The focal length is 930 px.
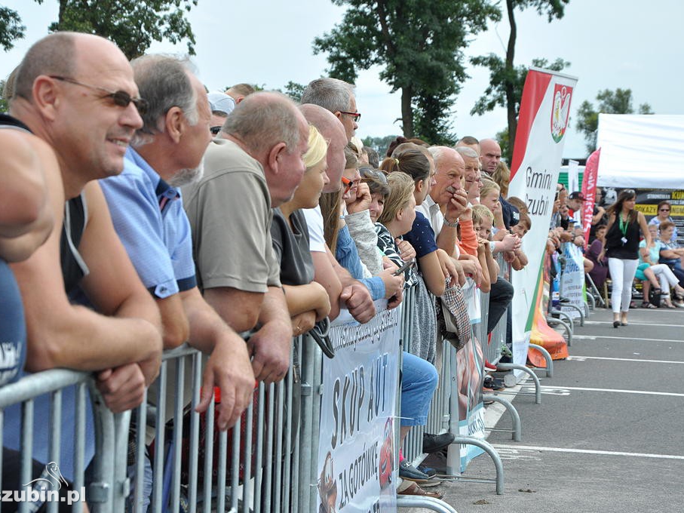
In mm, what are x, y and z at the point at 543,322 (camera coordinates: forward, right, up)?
(11075, 2410, -790)

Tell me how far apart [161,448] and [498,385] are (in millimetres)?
6884

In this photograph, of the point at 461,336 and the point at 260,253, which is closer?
the point at 260,253

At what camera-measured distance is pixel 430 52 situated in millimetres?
37777

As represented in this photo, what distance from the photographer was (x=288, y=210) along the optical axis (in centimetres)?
356

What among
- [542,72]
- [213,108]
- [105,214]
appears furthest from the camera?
[542,72]

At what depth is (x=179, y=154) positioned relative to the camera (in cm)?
272

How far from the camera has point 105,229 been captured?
2.17 meters

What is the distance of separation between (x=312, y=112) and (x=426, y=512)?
2396mm

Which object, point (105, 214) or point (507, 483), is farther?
point (507, 483)

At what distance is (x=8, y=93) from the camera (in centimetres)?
325

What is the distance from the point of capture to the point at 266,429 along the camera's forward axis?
10.4ft

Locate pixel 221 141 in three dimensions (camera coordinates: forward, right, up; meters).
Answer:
(3.12, -0.41, 0.39)

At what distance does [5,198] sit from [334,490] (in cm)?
232

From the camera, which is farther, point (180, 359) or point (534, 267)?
point (534, 267)

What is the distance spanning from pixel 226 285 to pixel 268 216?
0.96 ft

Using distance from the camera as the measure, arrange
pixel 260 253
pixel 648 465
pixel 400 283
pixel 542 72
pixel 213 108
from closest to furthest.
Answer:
pixel 260 253 → pixel 400 283 → pixel 213 108 → pixel 648 465 → pixel 542 72

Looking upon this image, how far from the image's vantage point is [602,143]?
21.0 m

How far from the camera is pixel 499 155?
1022 cm

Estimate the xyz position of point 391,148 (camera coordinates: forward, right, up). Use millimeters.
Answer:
(6914, 366, 803)

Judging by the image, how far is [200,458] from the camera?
111 inches

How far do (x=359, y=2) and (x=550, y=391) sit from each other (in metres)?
32.1

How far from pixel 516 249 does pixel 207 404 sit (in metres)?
6.24
